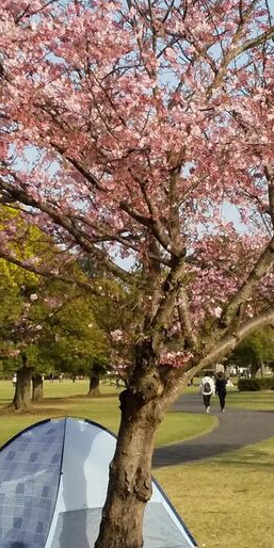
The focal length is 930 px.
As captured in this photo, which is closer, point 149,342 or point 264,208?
point 149,342

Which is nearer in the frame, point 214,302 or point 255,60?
point 255,60

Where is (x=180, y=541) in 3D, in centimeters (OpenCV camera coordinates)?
(54, 331, 1173)

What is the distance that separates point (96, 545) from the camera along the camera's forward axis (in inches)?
410

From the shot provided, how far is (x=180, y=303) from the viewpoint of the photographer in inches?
426

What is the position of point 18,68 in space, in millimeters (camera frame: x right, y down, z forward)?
(-1150, -1994, 9013)

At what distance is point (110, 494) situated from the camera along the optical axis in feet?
34.2

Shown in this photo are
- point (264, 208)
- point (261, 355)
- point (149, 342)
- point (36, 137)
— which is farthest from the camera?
point (261, 355)

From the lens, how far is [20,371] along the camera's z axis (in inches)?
1897

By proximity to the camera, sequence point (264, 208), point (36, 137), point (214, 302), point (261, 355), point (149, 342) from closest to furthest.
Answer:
point (36, 137)
point (149, 342)
point (264, 208)
point (214, 302)
point (261, 355)

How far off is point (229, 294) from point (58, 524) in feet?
21.8

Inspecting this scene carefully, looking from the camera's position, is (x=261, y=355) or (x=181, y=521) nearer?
(x=181, y=521)

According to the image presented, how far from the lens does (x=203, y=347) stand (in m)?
10.7

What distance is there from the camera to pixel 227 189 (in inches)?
464

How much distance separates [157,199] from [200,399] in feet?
172

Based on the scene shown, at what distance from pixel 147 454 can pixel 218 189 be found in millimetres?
3207

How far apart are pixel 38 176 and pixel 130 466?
11.4 feet

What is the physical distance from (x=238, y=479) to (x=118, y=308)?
26.4 ft

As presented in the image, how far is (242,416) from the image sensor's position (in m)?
42.9

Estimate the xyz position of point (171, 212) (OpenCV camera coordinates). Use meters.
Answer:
(0.39, -0.71, 10.75)

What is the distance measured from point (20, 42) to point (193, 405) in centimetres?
4530

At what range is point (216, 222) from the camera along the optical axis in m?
14.7

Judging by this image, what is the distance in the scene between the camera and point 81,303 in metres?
40.5
